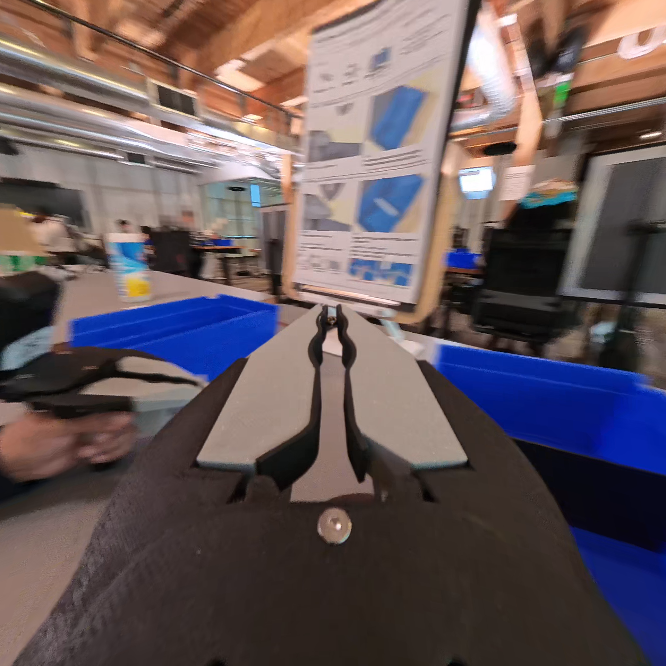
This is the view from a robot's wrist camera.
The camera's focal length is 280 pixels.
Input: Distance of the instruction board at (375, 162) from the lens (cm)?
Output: Close to 46.0 cm.
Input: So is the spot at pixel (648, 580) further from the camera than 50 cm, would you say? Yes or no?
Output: no
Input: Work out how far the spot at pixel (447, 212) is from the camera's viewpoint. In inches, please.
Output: Close to 15.9 in.
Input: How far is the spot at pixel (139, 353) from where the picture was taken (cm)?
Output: About 29.8 cm from the camera.
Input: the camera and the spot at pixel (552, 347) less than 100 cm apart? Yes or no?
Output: no
